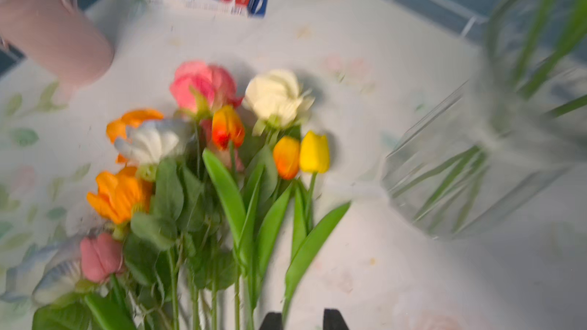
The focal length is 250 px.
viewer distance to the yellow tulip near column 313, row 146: 25cm.
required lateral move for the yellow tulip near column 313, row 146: Right.
